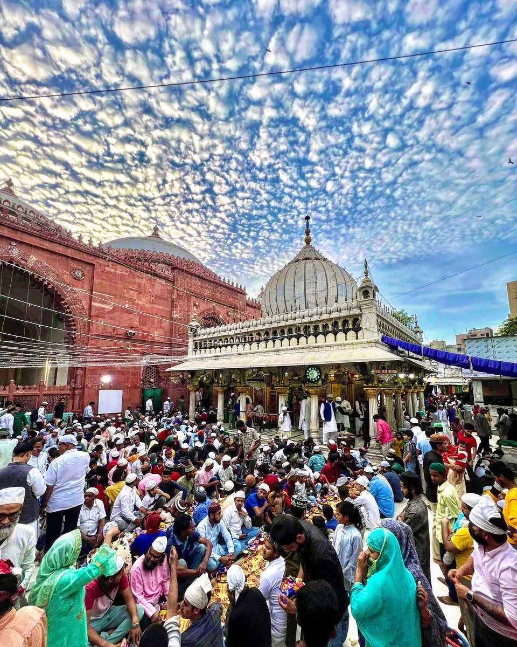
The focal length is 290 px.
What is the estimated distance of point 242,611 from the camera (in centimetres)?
210

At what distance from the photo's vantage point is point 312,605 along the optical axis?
5.96 feet

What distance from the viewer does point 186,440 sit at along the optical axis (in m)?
8.98

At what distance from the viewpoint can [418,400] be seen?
16.5 metres

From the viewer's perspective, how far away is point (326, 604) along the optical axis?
5.94 ft

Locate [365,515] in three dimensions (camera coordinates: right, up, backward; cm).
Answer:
(149, -267, -404)

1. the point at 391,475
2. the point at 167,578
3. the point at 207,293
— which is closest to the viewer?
the point at 167,578

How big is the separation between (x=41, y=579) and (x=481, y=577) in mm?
3519

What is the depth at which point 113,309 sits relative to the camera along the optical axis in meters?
17.4

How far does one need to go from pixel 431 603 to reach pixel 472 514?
73 centimetres

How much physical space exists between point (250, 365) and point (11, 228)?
13240mm

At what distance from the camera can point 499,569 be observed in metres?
2.22

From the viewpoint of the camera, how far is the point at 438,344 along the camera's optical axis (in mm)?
46250

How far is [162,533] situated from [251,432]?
5138 mm

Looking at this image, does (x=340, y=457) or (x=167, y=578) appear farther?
(x=340, y=457)

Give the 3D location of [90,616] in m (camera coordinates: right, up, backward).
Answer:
(-1.51, -2.64, -2.62)

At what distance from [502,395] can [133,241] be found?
2905 cm

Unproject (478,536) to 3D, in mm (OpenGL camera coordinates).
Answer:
(1761, -1701, -2326)

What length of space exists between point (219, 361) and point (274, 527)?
470 inches

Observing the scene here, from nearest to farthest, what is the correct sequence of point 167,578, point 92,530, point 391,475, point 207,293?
point 167,578
point 92,530
point 391,475
point 207,293

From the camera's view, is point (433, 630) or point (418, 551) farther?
point (418, 551)

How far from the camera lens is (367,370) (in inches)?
386

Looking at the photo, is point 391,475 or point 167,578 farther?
point 391,475
